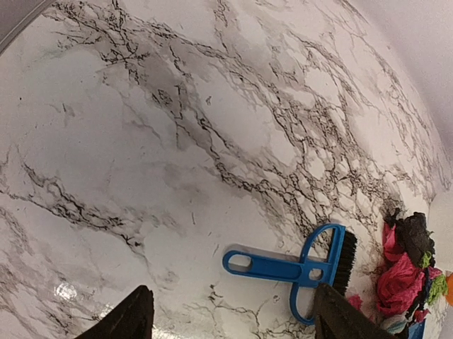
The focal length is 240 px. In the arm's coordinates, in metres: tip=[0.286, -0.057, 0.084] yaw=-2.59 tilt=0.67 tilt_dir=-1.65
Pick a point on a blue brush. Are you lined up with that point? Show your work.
Blue brush: at (263, 268)
Going straight down, the gripper lands at: (187, 257)
Gap right in the picture ≈ 0.063 m
Gap up in the picture ≈ -0.016 m
Picture right, in the arm's axes = (cos(yaw), sin(yaw)) = (cos(-2.59), sin(-2.59)) = (-0.852, -0.524)
Picture up, in the arm's axes = (-sin(yaw), cos(yaw)) = (0.524, -0.852)
Move = gap right * picture right + gap up * picture up = 0.063 * (-0.852, -0.524) + (-0.016) * (0.524, -0.852) = (-0.062, -0.019) m
Goal = tip + move = (0.286, -0.057) + (-0.062, -0.019) = (0.224, -0.076) m
Distance to move = sqrt((-0.062)^2 + (-0.019)^2) = 0.065 m
Lined up (within 0.02 m)? 0.065 >= 0.02, so no
